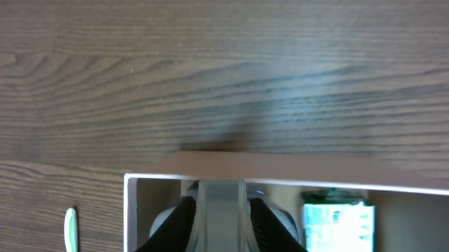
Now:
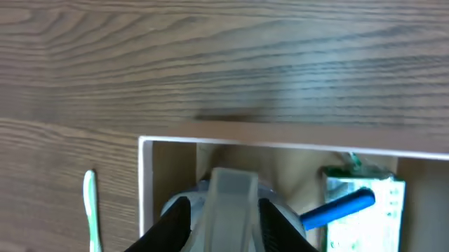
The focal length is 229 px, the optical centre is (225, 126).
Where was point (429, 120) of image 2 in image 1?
[385, 147]
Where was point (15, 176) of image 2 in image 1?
out of view
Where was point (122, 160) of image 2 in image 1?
[104, 196]
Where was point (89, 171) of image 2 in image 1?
[70, 209]
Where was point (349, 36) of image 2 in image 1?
[310, 74]
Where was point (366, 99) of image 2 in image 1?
[329, 130]
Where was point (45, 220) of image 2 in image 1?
out of view
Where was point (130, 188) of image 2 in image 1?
[111, 224]
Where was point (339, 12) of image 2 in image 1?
[300, 54]
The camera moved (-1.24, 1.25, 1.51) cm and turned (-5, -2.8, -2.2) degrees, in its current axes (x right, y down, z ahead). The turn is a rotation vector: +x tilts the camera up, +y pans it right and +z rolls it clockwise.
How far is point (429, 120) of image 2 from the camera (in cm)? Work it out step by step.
Same point in image 1: (385, 147)
Lens distortion: small
Corrected for the turn = (385, 147) rotated by (5, 2.8, 2.2) degrees = (401, 134)
Shift in x = 401 - 429 = -28 px
Pixels from centre = 401 - 225 = 176 px
Depth = (focal length * move right - pixels from centre * move ahead) / shift = (229 * (-1.24) - 176 * 1.51) / (-28) = (-283.96 - 265.76) / (-28) = -549.72 / (-28) = 19.6 cm
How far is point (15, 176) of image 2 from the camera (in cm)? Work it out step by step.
Same point in image 1: out of view, so can't triangulate
Estimated depth ≈ 27.3 cm
